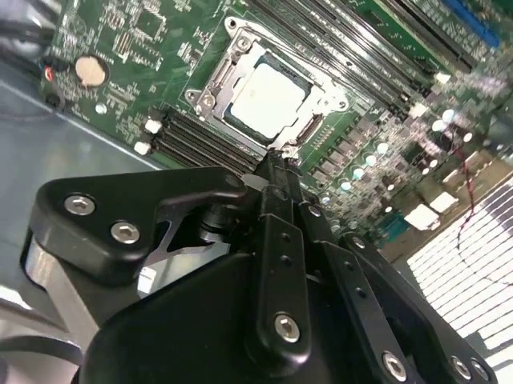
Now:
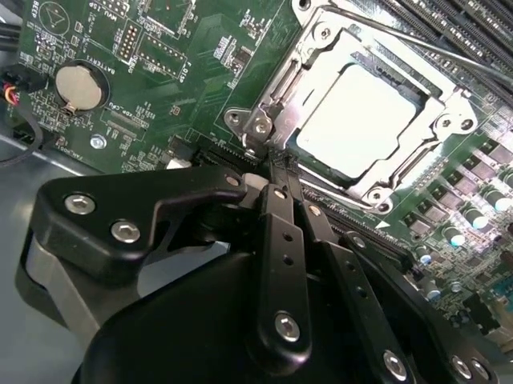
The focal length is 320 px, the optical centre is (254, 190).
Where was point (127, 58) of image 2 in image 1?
[122, 54]
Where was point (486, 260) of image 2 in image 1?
[371, 204]
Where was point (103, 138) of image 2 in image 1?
[104, 106]
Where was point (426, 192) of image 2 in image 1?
[322, 151]
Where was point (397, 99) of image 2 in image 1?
[293, 86]
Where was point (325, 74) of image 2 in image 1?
[245, 68]
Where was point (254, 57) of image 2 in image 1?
[203, 56]
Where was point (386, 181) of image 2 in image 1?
[293, 142]
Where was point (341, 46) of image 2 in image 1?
[254, 51]
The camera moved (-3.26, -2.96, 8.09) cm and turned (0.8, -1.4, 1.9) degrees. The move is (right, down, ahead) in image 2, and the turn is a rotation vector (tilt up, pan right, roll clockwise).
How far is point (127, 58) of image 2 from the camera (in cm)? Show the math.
In image 1: (122, 54)
Lens distortion: small
With the camera's turn undone = (122, 54) rotated by (-0.8, 1.4, -1.9) degrees = (128, 65)
Parallax in y = 65 - 58 = 7 px, too small to triangulate
Depth by eye ≈ 13.8 cm
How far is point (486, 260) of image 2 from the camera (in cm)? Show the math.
In image 1: (371, 204)
Lens distortion: small
With the camera's turn undone = (371, 204) rotated by (-0.8, 1.4, -1.9) degrees = (381, 205)
Parallax in x = 381 - 486 = -105 px
Pixels from centre = 381 - 254 = 127 px
Depth = (focal length · move right - pixels from centre · move ahead) / parallax = (320 · (-3.26) - 127 · 8.09) / (-105) = (-1043.2 - 1027.43) / (-105) = -2070.63 / (-105) = 19.7 cm
